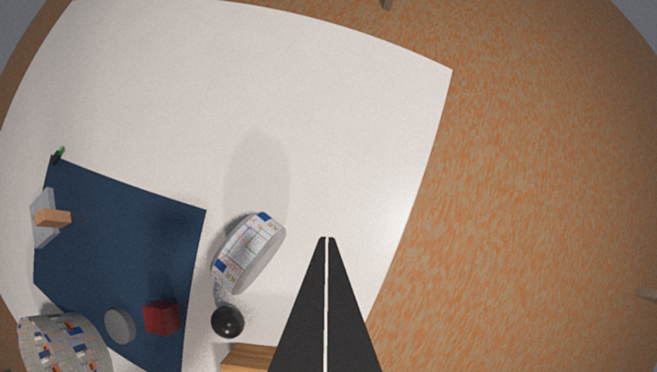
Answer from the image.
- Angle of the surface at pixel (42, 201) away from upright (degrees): 90
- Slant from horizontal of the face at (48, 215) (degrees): 90
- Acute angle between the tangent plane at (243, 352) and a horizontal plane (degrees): 90
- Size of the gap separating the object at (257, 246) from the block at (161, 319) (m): 0.092
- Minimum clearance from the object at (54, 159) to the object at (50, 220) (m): 0.102
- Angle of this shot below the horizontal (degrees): 81
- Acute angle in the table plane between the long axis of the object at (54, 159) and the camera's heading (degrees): 49
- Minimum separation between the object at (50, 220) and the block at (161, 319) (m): 0.217
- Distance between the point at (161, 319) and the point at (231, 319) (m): 0.094
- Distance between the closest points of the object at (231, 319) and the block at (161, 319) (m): 0.058
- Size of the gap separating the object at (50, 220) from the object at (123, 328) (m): 0.163
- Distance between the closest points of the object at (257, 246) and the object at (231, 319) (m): 0.029
